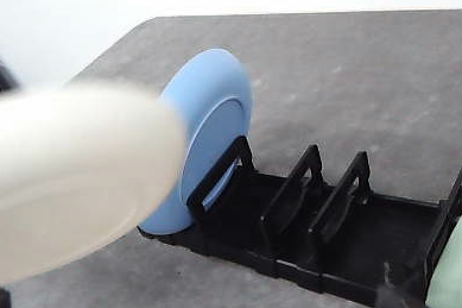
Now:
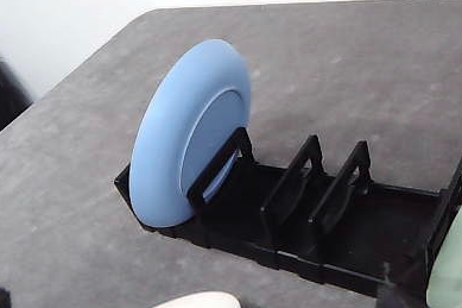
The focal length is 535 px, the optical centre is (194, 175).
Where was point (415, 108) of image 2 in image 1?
[414, 119]
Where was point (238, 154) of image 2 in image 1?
[238, 162]
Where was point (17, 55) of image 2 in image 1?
[18, 60]
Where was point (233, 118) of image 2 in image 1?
[233, 127]
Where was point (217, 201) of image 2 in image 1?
[217, 209]
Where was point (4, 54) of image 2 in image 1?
[4, 58]
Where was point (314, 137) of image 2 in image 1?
[314, 146]
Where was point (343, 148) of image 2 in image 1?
[343, 157]
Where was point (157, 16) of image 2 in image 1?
[158, 23]
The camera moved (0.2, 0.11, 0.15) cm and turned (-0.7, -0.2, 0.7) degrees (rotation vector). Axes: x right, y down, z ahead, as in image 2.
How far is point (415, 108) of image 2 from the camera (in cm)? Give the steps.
Match in image 1: (414, 119)
Lens distortion: small
With the camera's turn undone = (414, 119) rotated by (0.7, 0.2, -0.7) degrees = (416, 110)
Disparity in y = 110 - 108 = 2 px, too small to triangulate
Depth by eye ≈ 59.8 cm
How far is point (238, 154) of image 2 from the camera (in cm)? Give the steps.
Match in image 1: (238, 162)
Lens distortion: small
With the camera's turn undone = (238, 162) rotated by (0.7, 0.2, -0.7) degrees = (240, 155)
Disparity in x = 240 - 238 = 2 px, too small to triangulate
Depth by eye ≈ 58.8 cm
